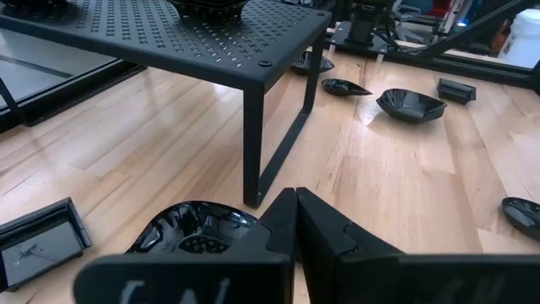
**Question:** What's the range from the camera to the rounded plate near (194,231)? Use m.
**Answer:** roughly 0.209 metres

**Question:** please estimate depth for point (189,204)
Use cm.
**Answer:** roughly 21.7 centimetres

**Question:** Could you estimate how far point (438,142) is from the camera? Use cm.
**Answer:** roughly 38.0 centimetres

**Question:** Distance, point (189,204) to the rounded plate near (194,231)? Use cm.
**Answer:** roughly 2.2 centimetres

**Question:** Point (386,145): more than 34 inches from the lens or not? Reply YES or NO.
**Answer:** NO

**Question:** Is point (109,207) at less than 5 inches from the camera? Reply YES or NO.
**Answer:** NO

